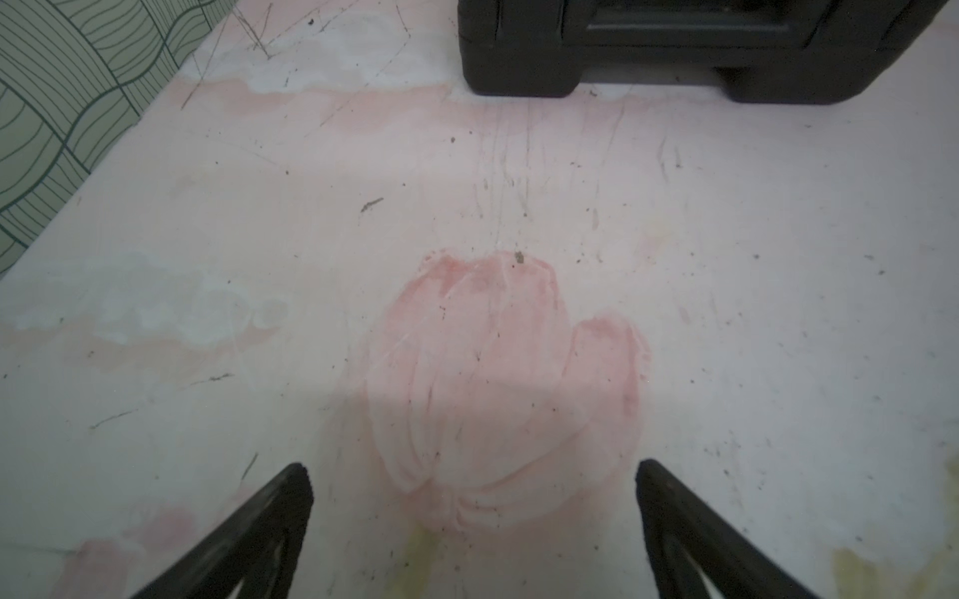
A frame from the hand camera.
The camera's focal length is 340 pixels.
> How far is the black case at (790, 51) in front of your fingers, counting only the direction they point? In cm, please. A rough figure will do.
15
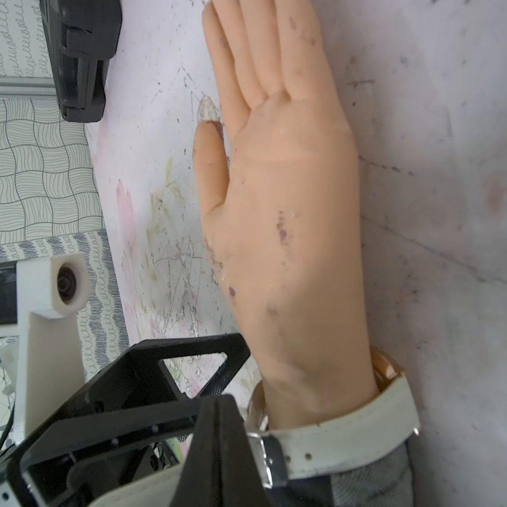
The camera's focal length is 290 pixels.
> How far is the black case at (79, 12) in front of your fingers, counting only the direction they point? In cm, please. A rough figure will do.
31
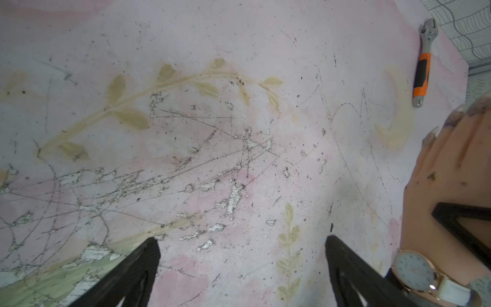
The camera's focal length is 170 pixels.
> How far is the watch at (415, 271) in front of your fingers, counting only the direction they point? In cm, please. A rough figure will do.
3
